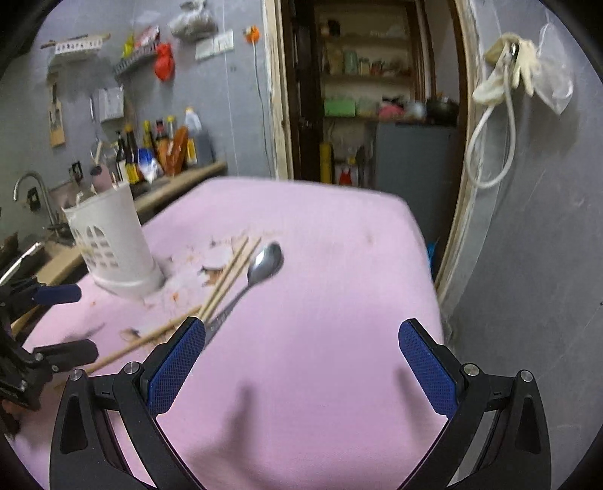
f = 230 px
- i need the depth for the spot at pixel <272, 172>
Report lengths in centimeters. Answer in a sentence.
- In camera coordinates, the spot at pixel <272, 172> has a depth of 84.5 centimeters.
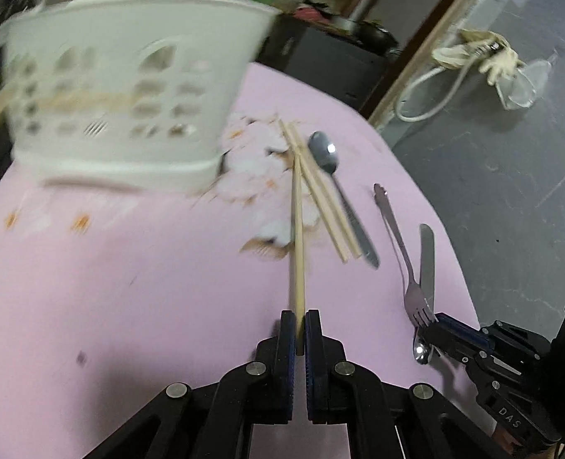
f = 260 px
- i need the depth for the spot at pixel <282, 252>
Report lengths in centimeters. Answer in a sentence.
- In camera coordinates, the spot at pixel <282, 252> has a depth of 17.7 centimeters.
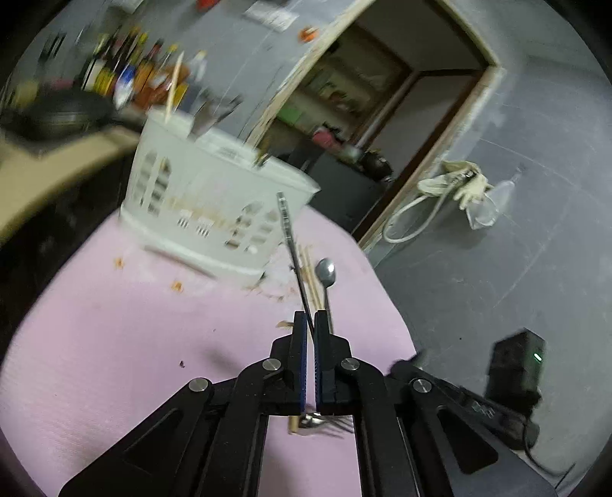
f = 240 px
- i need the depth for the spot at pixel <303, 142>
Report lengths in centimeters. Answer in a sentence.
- In camera coordinates, the spot at pixel <303, 142> has a depth of 153.4 centimeters.
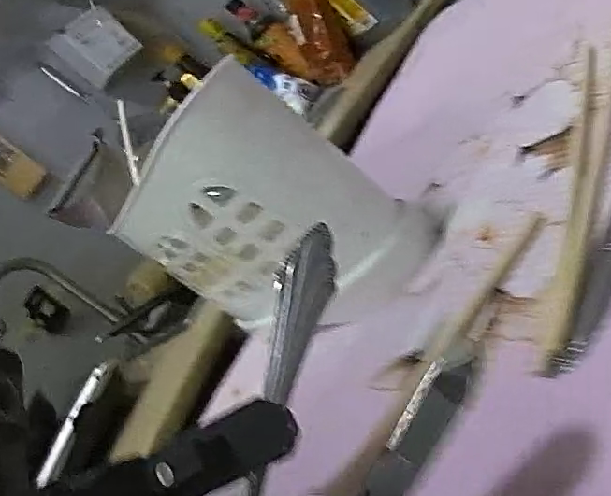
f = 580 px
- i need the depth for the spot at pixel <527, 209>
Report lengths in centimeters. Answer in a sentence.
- In camera coordinates, the spot at pixel <527, 209> has a depth of 21.4 centimeters.
